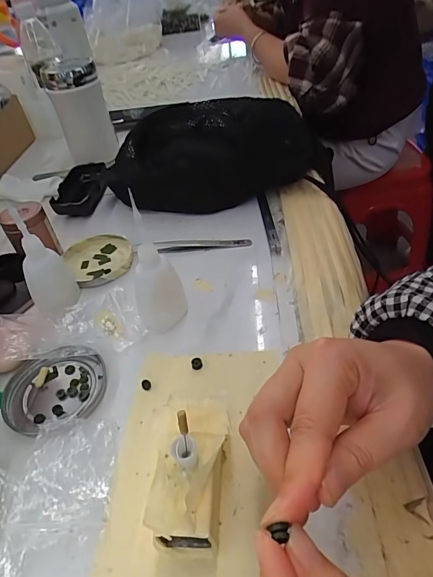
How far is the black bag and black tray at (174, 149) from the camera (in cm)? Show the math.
Endpoints: (50, 199), (331, 165)
Physical size: about 34.9 cm
Apparent size = sqrt((331 - 50)^2 + (199 - 165)^2) = 283 px
Focal length: about 400 px
Distance = focal length * physical size / apparent size = 400 * 34.9 / 283 = 49.3 cm
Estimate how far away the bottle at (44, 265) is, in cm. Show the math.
Endpoints: (11, 204), (59, 312)
Physical size: about 10.7 cm
Apparent size = sqrt((59 - 11)^2 + (312 - 204)^2) = 118 px
Distance = focal length * physical size / apparent size = 400 * 10.7 / 118 = 36.3 cm
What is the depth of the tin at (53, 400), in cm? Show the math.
Endpoints: (0, 409), (106, 369)
Physical size: about 8.9 cm
Apparent size = sqrt((106 - 0)^2 + (409 - 369)^2) = 113 px
Distance = focal length * physical size / apparent size = 400 * 8.9 / 113 = 31.5 cm
